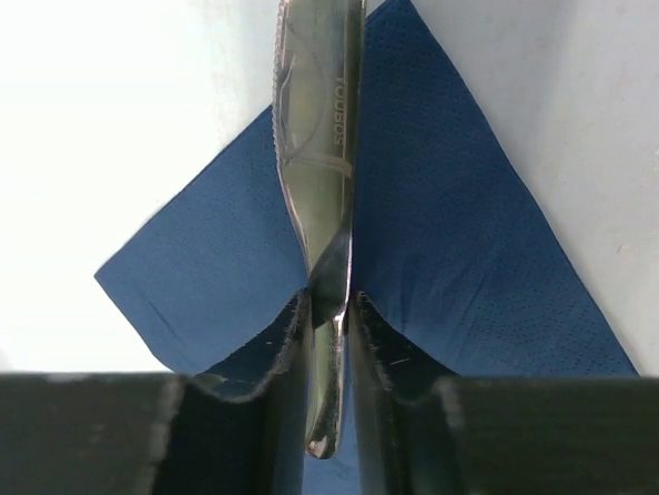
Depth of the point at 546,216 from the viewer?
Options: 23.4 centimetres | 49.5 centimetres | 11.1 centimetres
11.1 centimetres

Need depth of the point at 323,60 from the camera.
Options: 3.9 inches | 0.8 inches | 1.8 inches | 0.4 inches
3.9 inches

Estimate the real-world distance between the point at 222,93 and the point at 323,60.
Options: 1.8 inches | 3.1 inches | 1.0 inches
1.8 inches

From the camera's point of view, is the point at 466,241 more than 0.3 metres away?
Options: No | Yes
No

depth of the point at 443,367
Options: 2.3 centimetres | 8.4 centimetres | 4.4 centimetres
8.4 centimetres

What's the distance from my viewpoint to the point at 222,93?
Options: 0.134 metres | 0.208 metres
0.134 metres

